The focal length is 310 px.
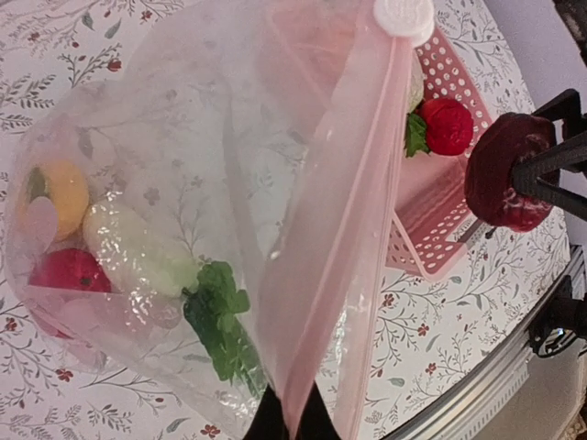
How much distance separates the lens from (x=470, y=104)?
1.070 ft

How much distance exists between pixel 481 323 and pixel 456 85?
1.110ft

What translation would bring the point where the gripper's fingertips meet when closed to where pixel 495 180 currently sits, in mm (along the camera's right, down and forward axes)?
(129, -75, 75)

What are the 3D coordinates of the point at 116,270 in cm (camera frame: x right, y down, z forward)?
(-14.8, 4.7, 23.7)

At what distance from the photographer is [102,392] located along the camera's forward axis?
0.240 metres

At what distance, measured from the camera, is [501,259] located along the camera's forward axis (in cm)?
41.1

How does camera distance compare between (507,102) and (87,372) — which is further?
(507,102)

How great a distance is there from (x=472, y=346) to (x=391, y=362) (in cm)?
15.6

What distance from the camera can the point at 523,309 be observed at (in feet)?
1.406

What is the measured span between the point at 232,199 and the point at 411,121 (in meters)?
0.218

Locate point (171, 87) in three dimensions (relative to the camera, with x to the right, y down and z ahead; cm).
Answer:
(-12.1, -13.1, 28.6)

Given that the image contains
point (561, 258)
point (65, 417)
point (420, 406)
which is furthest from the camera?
point (561, 258)

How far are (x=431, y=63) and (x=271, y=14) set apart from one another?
0.207 meters

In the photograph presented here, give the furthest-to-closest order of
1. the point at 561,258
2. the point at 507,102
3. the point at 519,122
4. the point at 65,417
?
the point at 561,258 > the point at 507,102 > the point at 65,417 > the point at 519,122

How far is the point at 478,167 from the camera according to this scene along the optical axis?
0.183 m

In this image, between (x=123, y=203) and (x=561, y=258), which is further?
(x=561, y=258)

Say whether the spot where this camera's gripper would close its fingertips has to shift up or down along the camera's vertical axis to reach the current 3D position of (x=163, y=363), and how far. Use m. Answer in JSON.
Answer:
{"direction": "down", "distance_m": 0.091}

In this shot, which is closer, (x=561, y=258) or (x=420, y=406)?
(x=420, y=406)

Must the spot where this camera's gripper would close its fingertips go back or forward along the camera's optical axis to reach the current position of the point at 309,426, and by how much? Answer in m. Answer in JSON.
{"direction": "back", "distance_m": 0.034}

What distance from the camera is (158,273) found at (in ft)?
0.843

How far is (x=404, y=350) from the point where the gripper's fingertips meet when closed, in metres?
0.308

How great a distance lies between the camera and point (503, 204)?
166 mm

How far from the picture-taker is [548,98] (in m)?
0.478

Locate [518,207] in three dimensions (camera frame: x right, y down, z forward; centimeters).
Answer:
(14.5, -0.5, 16.3)

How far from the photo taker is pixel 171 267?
267 millimetres

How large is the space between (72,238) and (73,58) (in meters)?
0.197

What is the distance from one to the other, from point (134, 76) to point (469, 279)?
486 millimetres
